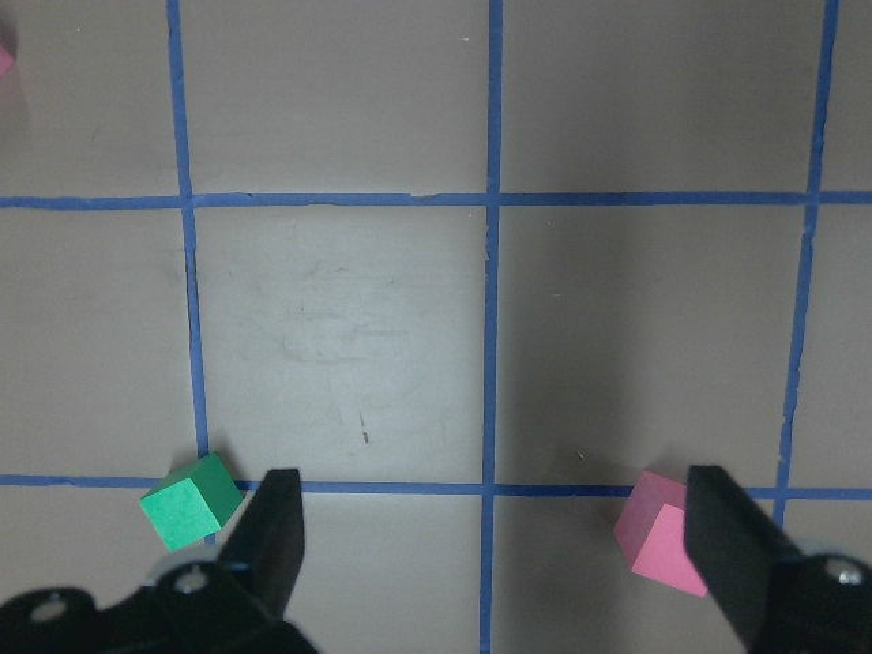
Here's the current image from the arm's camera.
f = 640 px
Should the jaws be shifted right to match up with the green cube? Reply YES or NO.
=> NO.
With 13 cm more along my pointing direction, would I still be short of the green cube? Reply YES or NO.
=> YES.
